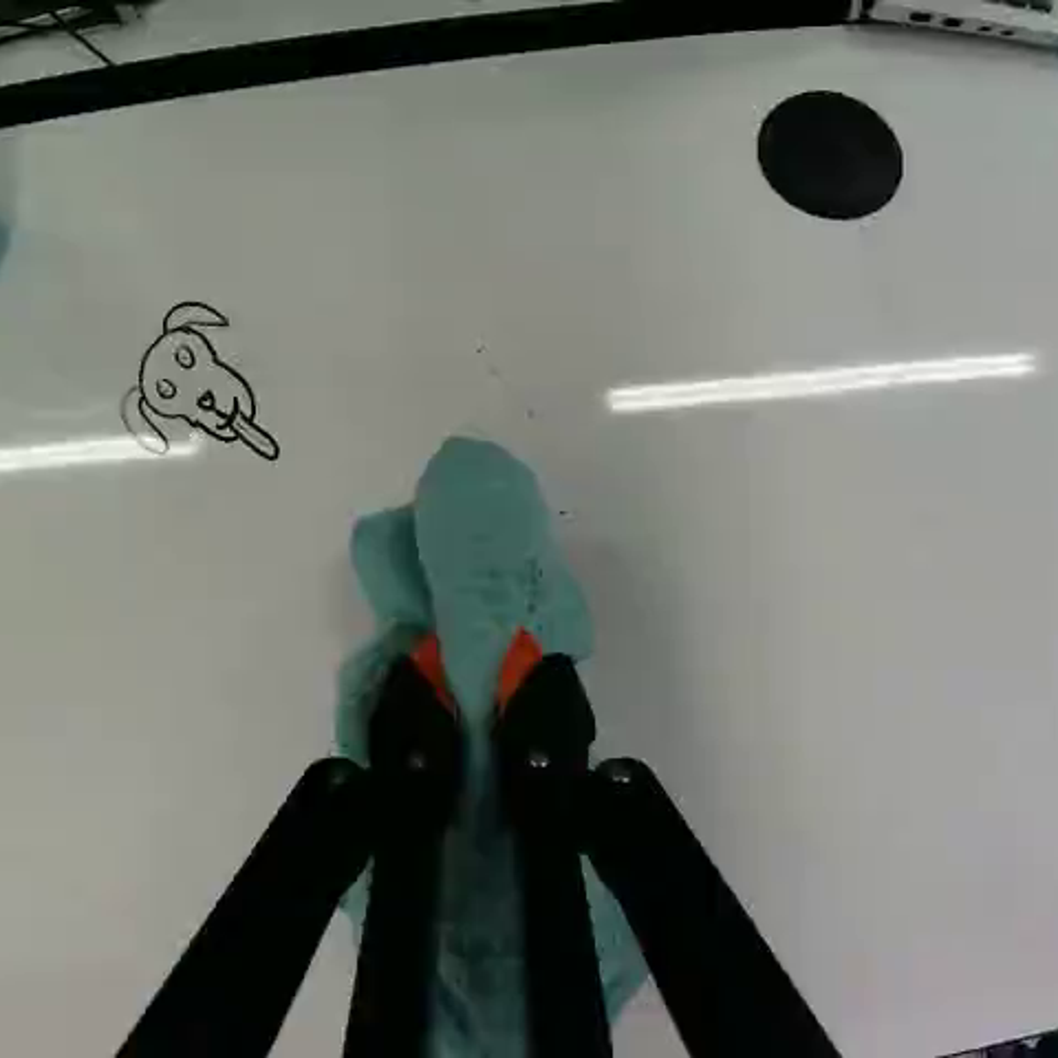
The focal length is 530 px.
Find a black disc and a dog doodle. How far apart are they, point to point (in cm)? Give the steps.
Black disc: at (832, 155), depth ~ 31.8 cm
Dog doodle: at (197, 395), depth ~ 30.5 cm
Gap across the image ~ 41.1 cm
Depth gap = 31.8 - 30.5 = 1.3 cm
Straight-line distance = sqrt(gap across the image**2 + depth gap**2) = sqrt(41.1**2 + 1.3**2) = 41.1 cm
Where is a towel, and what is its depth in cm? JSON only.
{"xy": [488, 541], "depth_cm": 16.6}
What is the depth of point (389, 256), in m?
0.313
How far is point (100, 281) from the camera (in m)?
0.313
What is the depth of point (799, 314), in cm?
30.8
